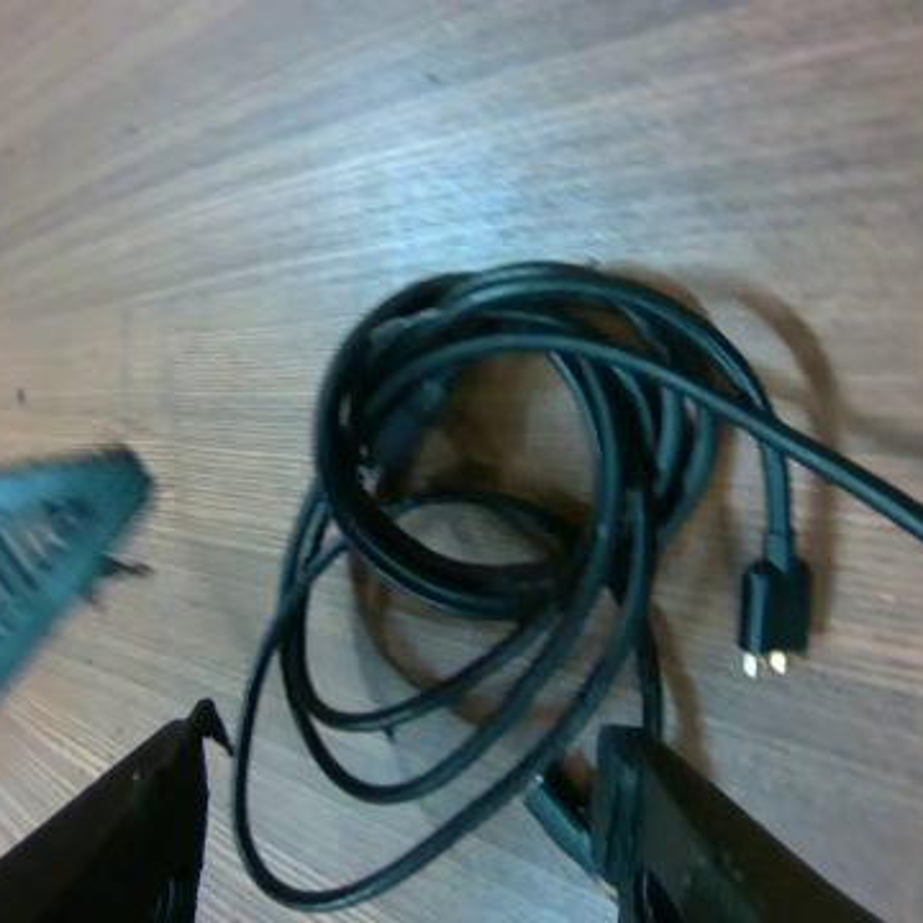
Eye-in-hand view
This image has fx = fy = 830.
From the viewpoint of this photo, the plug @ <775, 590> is 18.6 centimeters away.
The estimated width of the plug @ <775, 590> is 1.5 centimeters.
